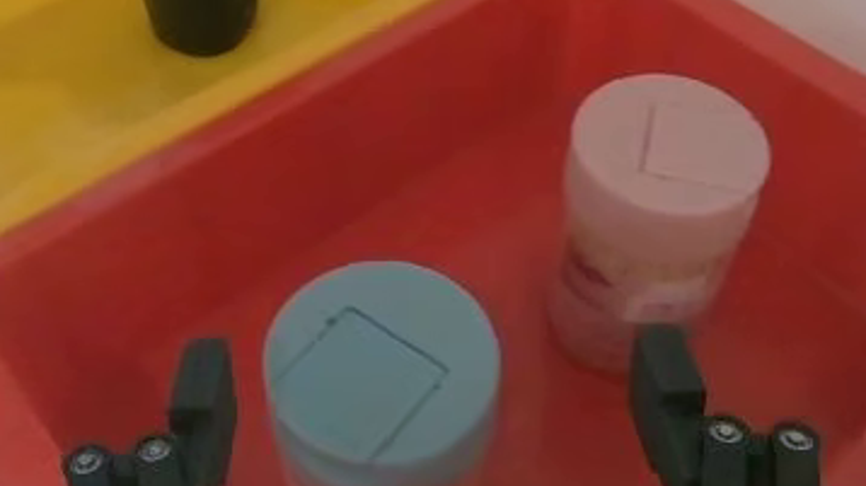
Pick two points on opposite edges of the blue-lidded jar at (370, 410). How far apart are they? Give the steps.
Real size ~ 4.5 cm
Edges: (273, 419), (494, 399)
Size in the image = sqrt((494 - 273)**2 + (419 - 399)**2) = 222 px
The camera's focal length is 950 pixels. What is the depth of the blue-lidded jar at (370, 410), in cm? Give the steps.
Depth = focal length * real size / size in the image = 950 * 4.5 / 222 = 19.3 cm
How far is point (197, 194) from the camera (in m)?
0.26
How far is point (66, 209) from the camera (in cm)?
24.5
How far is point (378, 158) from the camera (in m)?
0.31
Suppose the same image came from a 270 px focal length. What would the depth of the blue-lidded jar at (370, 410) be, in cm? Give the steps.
Depth = focal length * real size / size in the image = 270 * 4.5 / 222 = 5.5 cm
